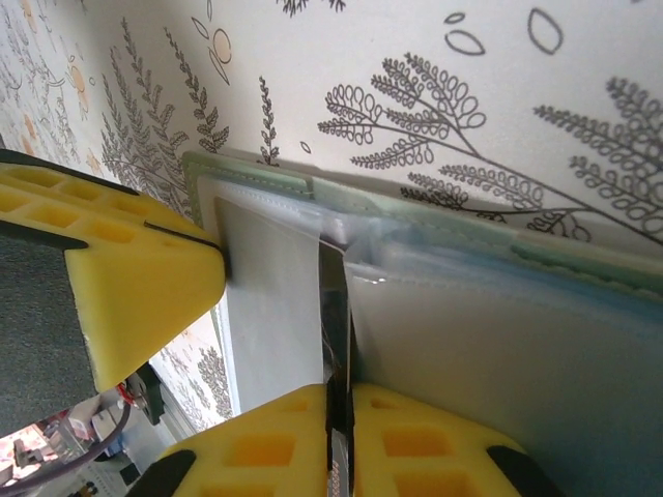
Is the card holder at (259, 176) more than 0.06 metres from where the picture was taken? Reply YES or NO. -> YES
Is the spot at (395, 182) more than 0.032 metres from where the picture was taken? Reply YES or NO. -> YES
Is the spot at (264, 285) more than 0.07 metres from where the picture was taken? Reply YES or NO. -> YES
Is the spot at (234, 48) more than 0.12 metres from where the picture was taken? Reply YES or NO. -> NO
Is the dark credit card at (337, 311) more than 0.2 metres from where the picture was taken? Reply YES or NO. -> NO
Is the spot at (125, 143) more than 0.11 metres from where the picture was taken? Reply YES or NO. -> YES
